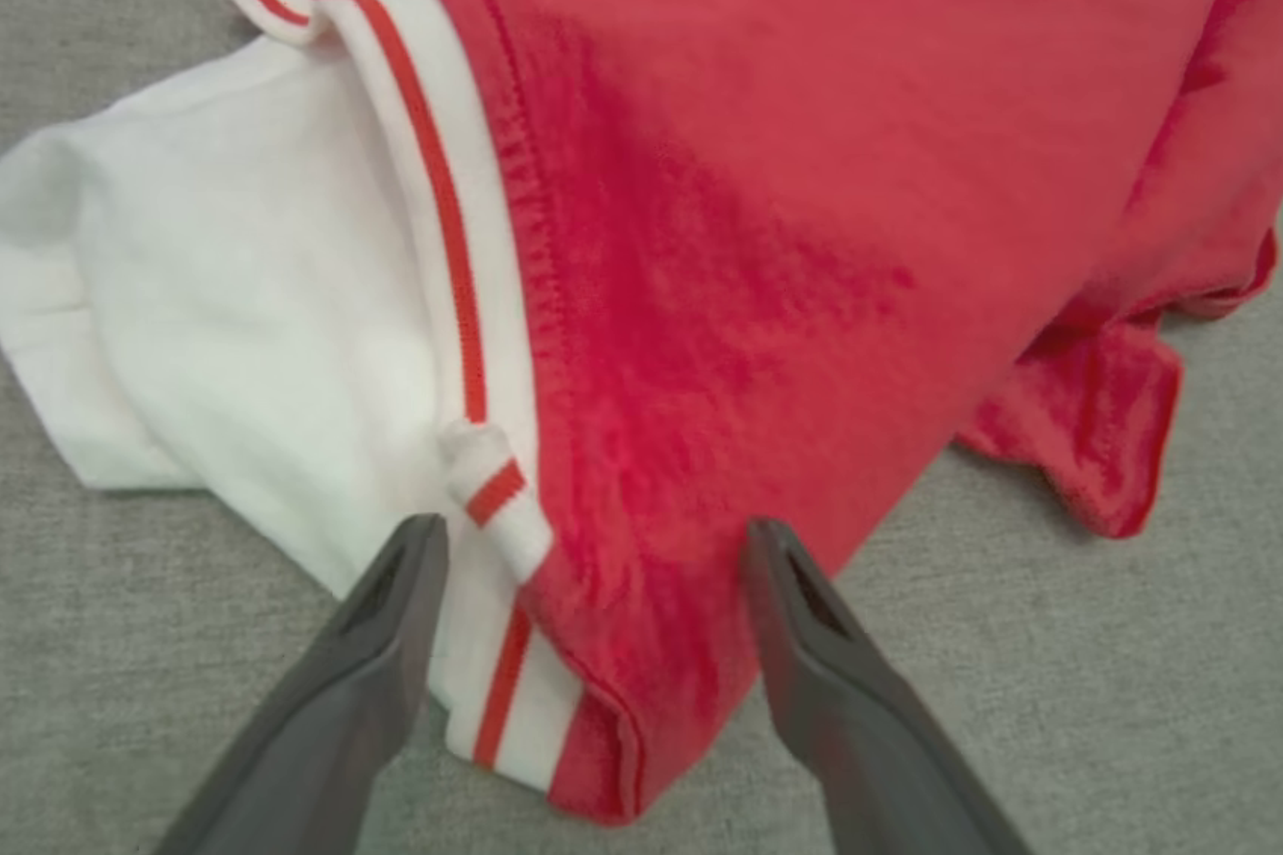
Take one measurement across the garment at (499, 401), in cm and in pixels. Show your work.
True span: about 21.0 cm
Endpoints: (34, 401), (1173, 401)
Apparent span = 1173 - 34 = 1139 px
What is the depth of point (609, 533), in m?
0.11
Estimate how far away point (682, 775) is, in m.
0.12
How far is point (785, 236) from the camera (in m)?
0.12
